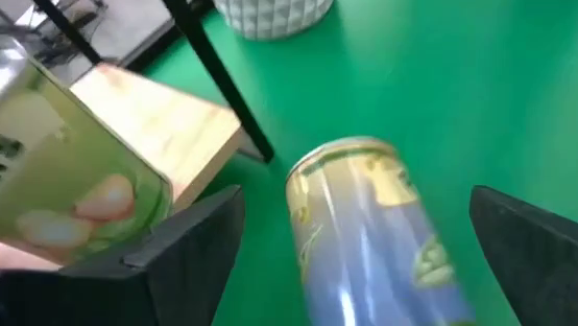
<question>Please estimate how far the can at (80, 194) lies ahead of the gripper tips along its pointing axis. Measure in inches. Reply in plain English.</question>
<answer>Measured along the approach axis, the fingertips are short of the can at (80, 194) by 1.6 inches.</answer>
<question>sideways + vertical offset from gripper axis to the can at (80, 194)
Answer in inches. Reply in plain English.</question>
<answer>The sideways and vertical offset from the gripper's axis to the can at (80, 194) is 4.9 inches to the left and 0.8 inches down.</answer>
